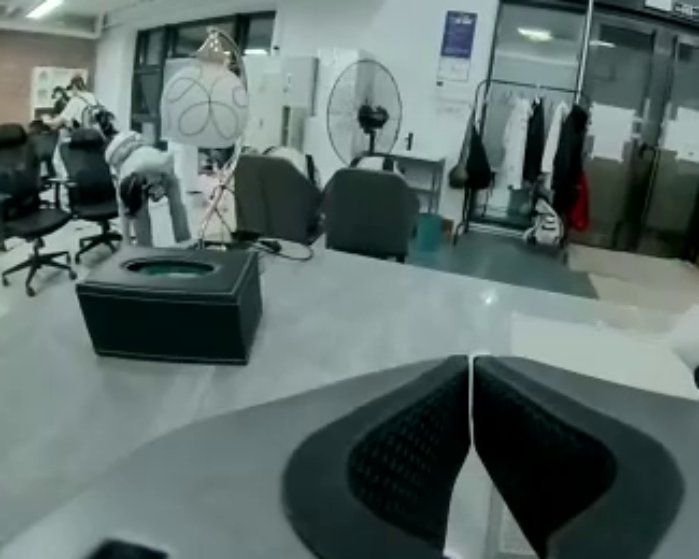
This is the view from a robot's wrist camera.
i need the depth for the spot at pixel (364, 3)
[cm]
249.6 cm.
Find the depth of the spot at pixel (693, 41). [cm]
134.1 cm.
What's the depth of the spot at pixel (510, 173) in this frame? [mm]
2383 mm.
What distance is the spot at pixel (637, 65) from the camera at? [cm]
174.9 cm.
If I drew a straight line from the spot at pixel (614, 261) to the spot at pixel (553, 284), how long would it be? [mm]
1009 mm.
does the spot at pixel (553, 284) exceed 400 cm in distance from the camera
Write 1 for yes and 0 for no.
0
